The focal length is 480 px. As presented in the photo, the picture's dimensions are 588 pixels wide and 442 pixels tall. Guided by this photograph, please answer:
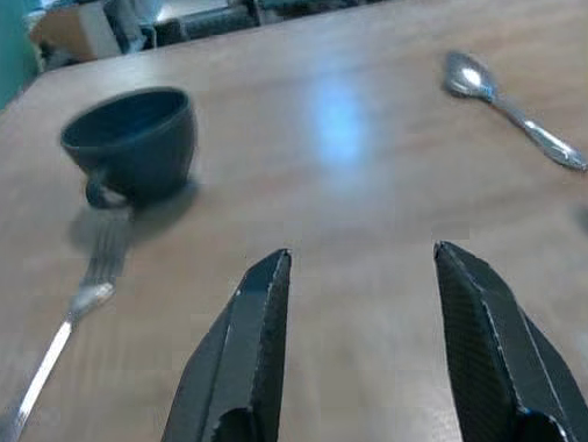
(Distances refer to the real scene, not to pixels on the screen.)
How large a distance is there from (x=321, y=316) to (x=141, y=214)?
17.9 cm

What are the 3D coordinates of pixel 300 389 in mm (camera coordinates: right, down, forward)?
(3, 74, 210)

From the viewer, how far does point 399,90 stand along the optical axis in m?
0.43

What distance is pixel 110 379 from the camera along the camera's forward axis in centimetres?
24.1

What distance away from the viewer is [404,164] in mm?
325

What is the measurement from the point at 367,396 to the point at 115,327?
147 millimetres

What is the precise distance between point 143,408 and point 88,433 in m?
0.03

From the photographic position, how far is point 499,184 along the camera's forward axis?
11.22 inches

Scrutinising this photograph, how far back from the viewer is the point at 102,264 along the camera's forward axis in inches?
12.52

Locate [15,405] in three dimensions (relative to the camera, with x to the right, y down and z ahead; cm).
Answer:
(-13.5, 9.0, 24.3)

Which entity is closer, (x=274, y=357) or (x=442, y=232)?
(x=274, y=357)

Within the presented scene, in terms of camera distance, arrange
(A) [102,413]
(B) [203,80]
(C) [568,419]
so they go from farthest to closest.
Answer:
(B) [203,80] → (A) [102,413] → (C) [568,419]

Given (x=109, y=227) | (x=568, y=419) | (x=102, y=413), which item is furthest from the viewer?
(x=109, y=227)

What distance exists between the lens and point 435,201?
28.7cm

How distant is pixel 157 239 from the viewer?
12.86 inches

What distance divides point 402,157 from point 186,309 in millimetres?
180

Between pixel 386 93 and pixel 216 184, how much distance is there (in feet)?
0.59

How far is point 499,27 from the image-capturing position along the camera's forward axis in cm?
50.3

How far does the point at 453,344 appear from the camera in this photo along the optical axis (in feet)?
0.30

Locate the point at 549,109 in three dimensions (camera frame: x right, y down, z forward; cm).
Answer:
(19.5, -8.5, 34.3)

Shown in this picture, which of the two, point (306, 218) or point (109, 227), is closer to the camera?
point (306, 218)

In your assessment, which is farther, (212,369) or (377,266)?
(377,266)

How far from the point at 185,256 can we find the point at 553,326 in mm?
211
